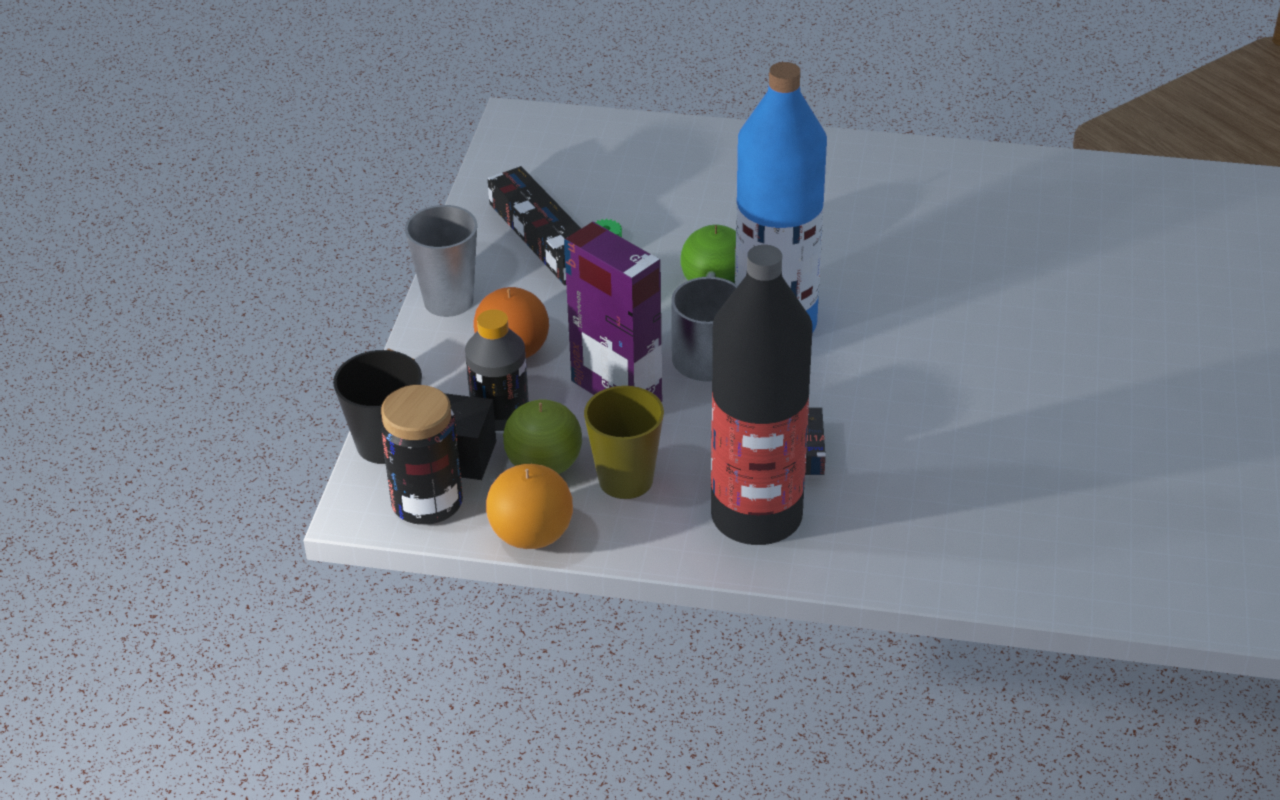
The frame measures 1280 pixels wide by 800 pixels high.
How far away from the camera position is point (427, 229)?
2171 millimetres

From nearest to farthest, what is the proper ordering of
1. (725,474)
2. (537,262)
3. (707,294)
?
(725,474) → (707,294) → (537,262)

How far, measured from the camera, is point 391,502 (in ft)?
6.41

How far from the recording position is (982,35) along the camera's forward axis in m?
3.75

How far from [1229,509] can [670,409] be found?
55.3 cm

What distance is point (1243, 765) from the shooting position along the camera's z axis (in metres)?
2.50

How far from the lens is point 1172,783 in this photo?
2484 millimetres

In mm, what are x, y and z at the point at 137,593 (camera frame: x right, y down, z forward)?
(-675, 260, 2746)

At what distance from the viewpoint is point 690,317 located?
2129mm

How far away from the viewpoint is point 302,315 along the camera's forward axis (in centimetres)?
317.8

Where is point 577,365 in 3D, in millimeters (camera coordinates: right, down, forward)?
(-64, -35, 2078)

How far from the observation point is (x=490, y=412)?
2.00 metres

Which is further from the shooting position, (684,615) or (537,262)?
(684,615)

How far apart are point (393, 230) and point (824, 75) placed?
0.86 metres

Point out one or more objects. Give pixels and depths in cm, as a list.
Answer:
- bottle [497, 365]: 199.2 cm

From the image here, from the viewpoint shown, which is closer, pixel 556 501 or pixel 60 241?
pixel 556 501

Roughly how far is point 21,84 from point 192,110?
1.102ft

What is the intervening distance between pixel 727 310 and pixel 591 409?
224 millimetres
